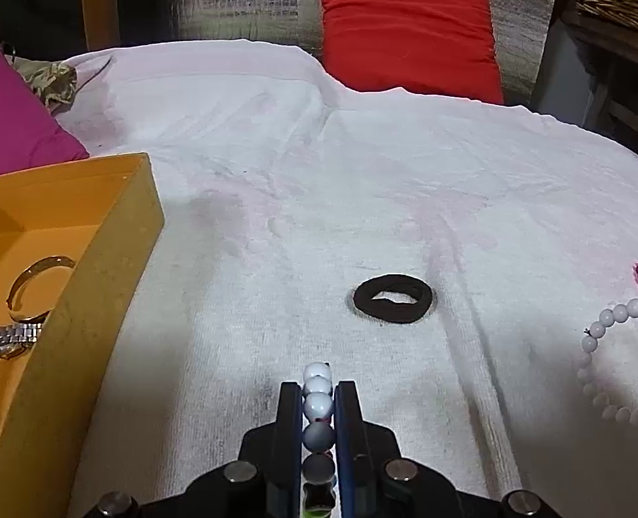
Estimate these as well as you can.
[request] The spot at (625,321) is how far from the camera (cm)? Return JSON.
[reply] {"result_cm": 24.1}
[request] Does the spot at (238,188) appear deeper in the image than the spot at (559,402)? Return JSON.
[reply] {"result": true}
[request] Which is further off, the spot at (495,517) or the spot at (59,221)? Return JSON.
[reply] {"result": "spot at (59,221)"}
